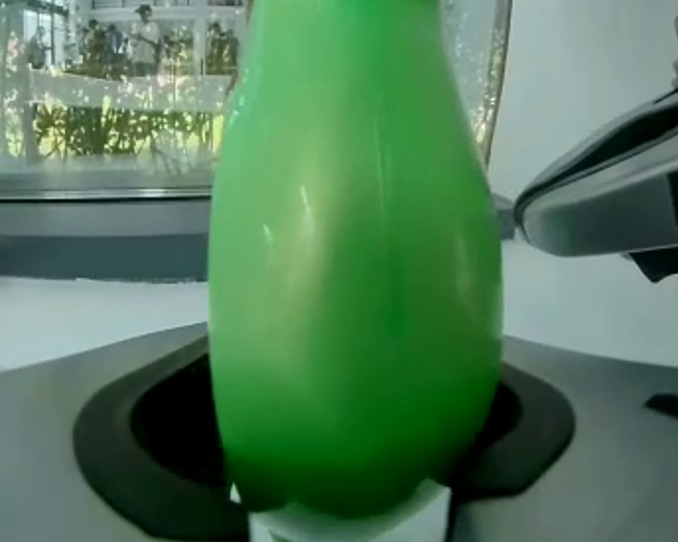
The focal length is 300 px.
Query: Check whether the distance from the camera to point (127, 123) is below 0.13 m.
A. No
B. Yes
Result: A. No
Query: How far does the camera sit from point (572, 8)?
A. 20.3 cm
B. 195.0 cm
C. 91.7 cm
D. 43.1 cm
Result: A. 20.3 cm
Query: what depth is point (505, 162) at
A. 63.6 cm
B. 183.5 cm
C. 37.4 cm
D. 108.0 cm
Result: C. 37.4 cm
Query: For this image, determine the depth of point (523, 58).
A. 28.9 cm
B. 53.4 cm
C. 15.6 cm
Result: A. 28.9 cm
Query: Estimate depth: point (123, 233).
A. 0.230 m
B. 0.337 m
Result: A. 0.230 m
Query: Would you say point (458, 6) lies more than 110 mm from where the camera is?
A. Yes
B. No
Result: A. Yes
